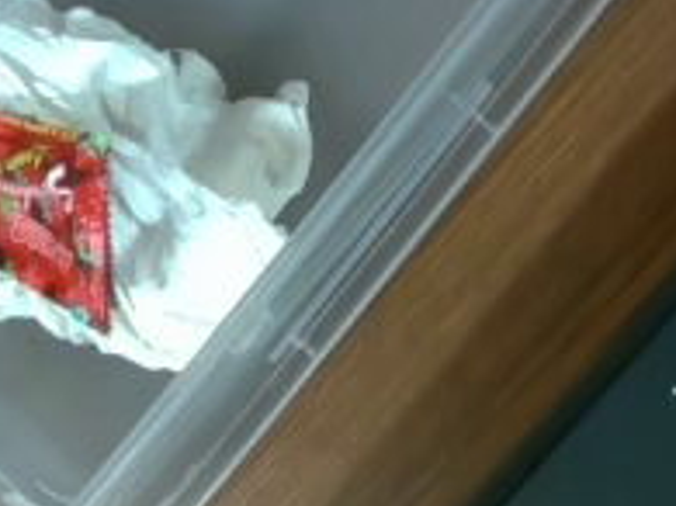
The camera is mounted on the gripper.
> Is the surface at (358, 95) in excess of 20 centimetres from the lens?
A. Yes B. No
A
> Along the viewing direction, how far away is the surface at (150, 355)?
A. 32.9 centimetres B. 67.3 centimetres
A
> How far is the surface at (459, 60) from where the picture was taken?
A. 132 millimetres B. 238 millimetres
B
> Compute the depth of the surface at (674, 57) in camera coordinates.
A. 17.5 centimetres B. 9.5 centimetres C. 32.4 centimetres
C
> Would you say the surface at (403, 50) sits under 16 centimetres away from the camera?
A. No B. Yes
A
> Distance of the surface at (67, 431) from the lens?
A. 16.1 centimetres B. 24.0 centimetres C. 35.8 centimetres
C
